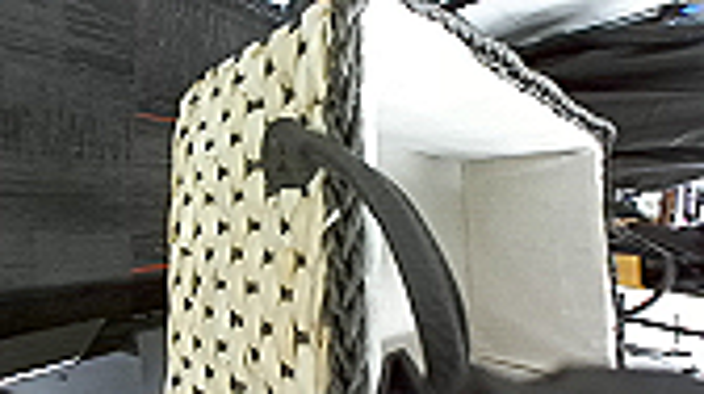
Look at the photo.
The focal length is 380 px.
Q1. Estimate depth: the surface at (18, 320). A rough figure will do.
A1. Approximately 0.65 m

Q2. What is the depth value of the surface at (148, 253)? A rough figure will do.
A2. Approximately 0.82 m

Q3. In this picture, how far from the camera is the surface at (90, 224)? A rough figure will do.
A3. Approximately 0.74 m

Q4. Range to the surface at (580, 77)? A rough figure will do.
A4. Approximately 1.35 m

Q5. The surface at (173, 56) — depth? A rough figure will do.
A5. Approximately 0.86 m

Q6. Depth to the surface at (81, 48), please. A rough figure will do.
A6. Approximately 0.72 m

Q7. If I'm looking through this camera, how far away is the surface at (111, 324)? A rough figure will do.
A7. Approximately 0.59 m

